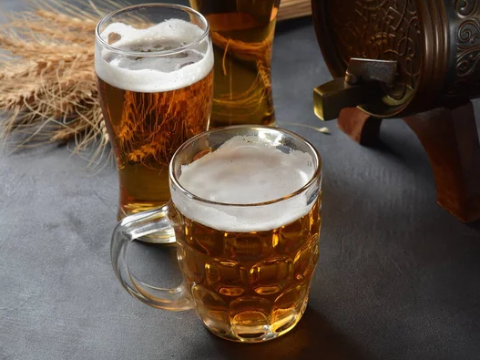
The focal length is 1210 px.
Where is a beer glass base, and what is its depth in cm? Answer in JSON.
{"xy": [255, 330], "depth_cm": 79.8}
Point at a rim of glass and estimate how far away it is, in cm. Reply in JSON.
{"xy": [247, 127], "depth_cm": 80.3}
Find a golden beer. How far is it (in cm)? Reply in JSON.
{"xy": [235, 232], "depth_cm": 74.5}
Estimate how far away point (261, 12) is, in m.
0.956
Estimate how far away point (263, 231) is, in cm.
74.5
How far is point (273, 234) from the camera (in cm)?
74.9
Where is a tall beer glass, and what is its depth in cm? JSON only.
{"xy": [151, 93], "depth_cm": 83.9}
